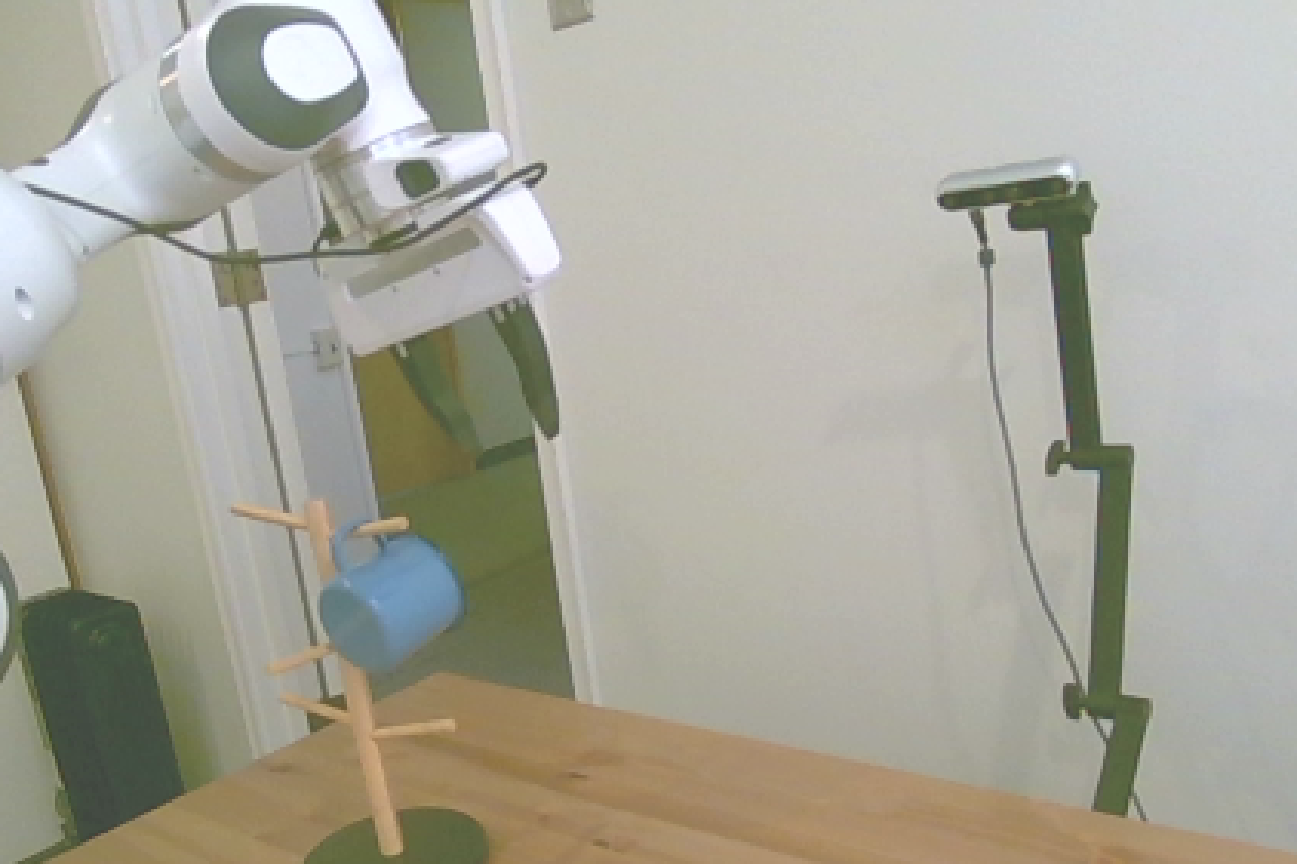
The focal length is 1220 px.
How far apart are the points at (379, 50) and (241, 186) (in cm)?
12.9
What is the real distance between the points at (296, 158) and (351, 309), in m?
0.16
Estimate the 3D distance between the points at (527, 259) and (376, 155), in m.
0.12
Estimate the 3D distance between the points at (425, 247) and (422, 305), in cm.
4.3
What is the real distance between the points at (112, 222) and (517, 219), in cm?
24.9
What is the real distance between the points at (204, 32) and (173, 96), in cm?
4.2
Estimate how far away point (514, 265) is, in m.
0.79
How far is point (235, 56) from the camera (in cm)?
69.7
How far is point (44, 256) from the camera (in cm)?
57.4
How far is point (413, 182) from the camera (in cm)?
78.5
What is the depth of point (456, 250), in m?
0.81
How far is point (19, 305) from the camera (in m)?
0.56
